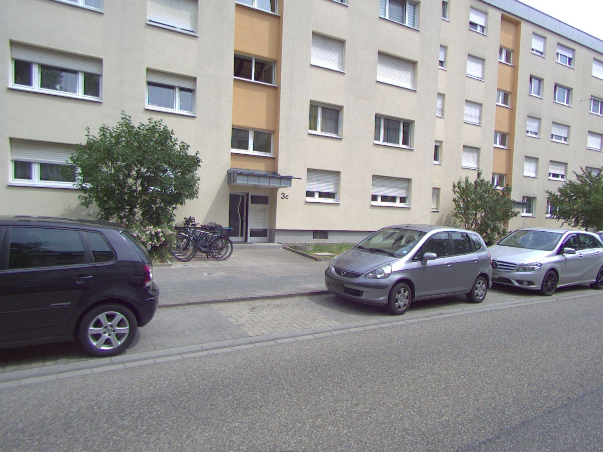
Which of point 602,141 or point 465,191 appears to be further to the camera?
point 602,141

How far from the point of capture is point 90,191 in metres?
10.5

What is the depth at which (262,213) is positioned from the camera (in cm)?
1566

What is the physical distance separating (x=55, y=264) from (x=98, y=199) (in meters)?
7.22

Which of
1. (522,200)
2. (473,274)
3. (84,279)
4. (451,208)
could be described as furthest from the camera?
(522,200)

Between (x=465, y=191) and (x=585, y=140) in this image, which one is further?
(x=585, y=140)

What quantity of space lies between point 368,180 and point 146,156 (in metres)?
10.6

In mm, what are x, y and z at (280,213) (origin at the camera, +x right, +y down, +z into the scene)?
(-876, -516, 15308)

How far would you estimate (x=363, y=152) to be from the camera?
1723 cm

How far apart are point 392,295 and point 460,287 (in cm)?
203

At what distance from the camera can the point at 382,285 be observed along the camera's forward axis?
638 centimetres

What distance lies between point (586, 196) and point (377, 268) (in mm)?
24019

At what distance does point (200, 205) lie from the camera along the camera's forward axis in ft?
44.8

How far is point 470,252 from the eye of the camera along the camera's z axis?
7.84 metres

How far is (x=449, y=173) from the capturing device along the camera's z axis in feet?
77.8

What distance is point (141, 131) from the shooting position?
9.86 metres

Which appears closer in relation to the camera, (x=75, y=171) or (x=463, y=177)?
(x=75, y=171)

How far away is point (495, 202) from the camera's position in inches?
859

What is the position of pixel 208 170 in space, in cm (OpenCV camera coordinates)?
(-346, -200, 1375)

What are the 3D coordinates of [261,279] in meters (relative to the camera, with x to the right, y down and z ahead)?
(-0.92, 1.16, 8.36)

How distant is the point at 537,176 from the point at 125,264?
102 ft

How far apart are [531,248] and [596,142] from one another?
101 feet

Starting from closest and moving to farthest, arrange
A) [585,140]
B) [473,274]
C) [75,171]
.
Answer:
[473,274] < [75,171] < [585,140]
